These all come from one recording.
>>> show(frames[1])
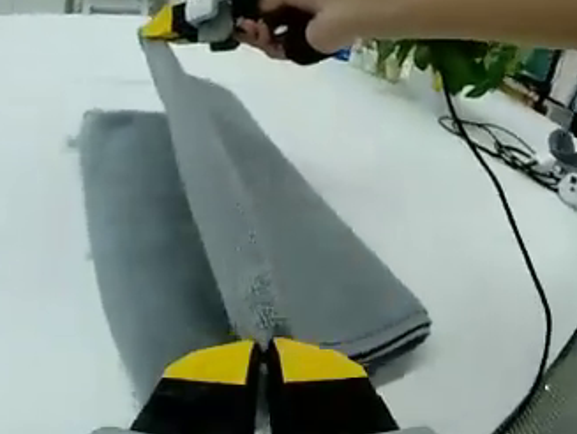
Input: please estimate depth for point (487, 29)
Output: 20.1 cm
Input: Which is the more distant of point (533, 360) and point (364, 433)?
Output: point (533, 360)
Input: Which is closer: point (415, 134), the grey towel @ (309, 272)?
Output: the grey towel @ (309, 272)
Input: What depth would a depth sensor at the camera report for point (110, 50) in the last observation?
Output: 60.5 cm
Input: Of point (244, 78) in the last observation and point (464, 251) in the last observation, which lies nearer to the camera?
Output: point (464, 251) in the last observation
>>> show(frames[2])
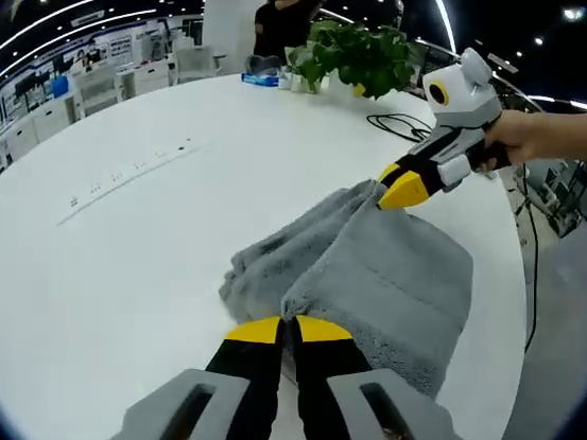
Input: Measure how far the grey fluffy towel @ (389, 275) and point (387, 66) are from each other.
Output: 58.2 cm
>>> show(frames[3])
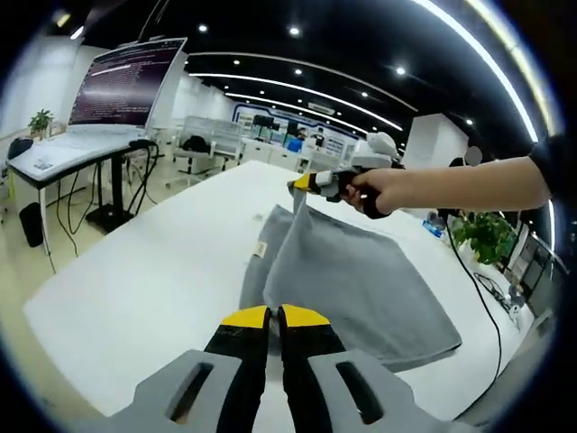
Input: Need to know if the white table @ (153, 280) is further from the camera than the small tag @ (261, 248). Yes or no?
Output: no
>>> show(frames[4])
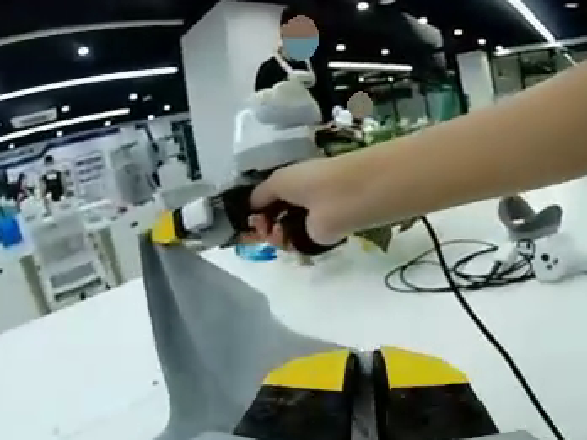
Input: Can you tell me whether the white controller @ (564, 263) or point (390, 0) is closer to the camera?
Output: the white controller @ (564, 263)
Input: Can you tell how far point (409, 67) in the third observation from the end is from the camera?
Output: 48.2 cm
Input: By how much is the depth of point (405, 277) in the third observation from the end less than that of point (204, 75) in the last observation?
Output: 356.2 cm
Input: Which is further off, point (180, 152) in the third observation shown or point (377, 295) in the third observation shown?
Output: point (180, 152) in the third observation shown
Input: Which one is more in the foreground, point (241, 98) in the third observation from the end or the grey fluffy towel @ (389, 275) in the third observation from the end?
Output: the grey fluffy towel @ (389, 275) in the third observation from the end
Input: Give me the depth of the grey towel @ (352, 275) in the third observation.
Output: 28.8 cm
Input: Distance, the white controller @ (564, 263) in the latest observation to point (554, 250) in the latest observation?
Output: 3.4 cm
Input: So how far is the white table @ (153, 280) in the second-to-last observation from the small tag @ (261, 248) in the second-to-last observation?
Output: 17.1 cm
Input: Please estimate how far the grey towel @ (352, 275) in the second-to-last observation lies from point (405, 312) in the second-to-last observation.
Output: 11.6 cm
